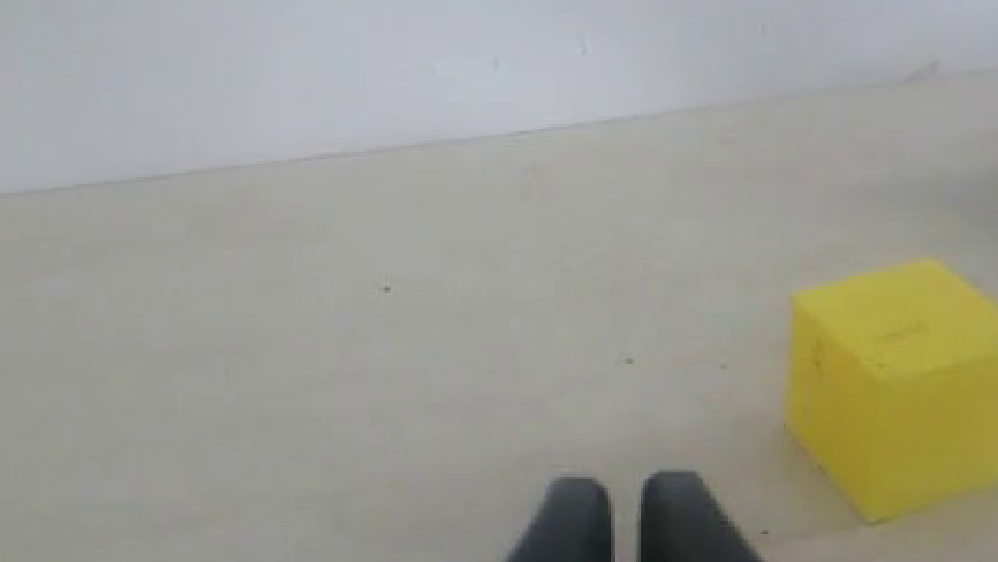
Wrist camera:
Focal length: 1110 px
Q: What's the lateral misalignment of the yellow cube relative to the jaws, in inches? Round it. Don't use digits.
A: Four inches to the right.
Q: What's the depth of the yellow cube in this frame, in inches? Round it. Don't use digits.
A: Fourteen inches.
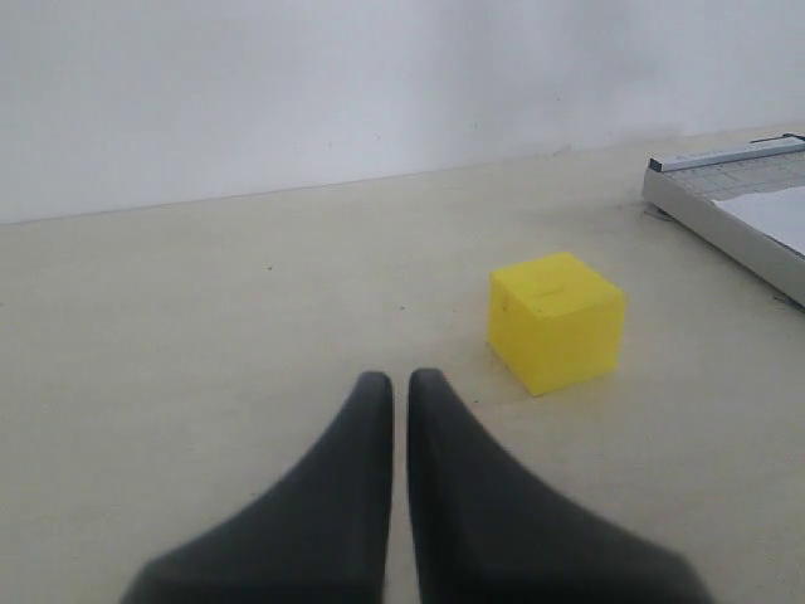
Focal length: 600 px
Q: What's the lateral misalignment of the yellow cube relative to the jaws, in inches? Round it. Don't use digits.
A: Four inches to the right.
Q: What's the depth of the yellow cube in this frame, in inches? Round it. Don't use digits.
A: Fourteen inches.
